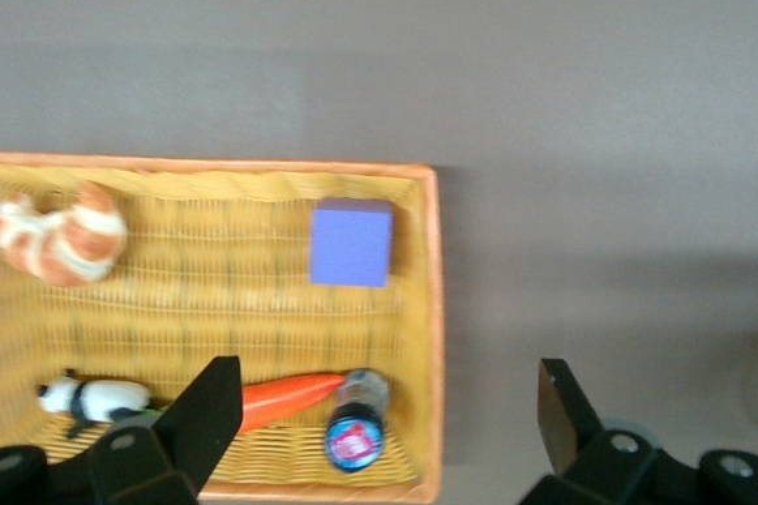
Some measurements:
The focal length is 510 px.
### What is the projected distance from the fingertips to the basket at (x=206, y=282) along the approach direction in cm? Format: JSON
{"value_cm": 28.8}

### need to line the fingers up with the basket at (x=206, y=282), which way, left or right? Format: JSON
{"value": "left"}

